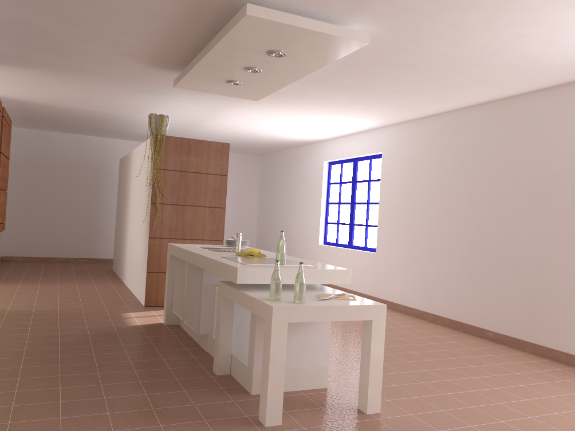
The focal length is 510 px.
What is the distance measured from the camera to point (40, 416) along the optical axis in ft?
8.74

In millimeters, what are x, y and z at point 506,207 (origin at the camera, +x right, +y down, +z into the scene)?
(2217, -81, 5135)

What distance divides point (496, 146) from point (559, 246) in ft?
4.16

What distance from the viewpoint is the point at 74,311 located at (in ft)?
17.6

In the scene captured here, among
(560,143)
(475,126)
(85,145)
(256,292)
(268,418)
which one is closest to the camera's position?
(268,418)

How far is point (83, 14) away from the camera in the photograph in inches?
144

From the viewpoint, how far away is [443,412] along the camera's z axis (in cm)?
308

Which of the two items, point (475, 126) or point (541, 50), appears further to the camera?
point (475, 126)

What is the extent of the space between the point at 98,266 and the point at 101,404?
713 centimetres

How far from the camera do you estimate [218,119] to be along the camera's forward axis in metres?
7.38

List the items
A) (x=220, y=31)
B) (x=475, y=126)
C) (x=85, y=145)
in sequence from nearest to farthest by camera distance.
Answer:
(x=220, y=31) → (x=475, y=126) → (x=85, y=145)

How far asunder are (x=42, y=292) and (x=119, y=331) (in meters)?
2.33

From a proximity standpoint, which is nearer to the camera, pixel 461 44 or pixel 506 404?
pixel 506 404

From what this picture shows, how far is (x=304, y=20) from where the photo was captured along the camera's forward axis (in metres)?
3.29

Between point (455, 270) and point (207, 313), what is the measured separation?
119 inches

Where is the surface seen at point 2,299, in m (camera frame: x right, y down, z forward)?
(-3.25, 0.95, 5.81)

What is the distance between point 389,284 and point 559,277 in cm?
256

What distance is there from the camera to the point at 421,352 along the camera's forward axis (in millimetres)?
4539

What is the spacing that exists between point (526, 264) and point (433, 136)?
2.03 m

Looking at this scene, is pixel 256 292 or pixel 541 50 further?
pixel 541 50

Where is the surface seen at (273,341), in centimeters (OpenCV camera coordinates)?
(-8, 68, 272)

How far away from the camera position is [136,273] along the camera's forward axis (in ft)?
21.7

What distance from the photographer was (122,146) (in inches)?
403
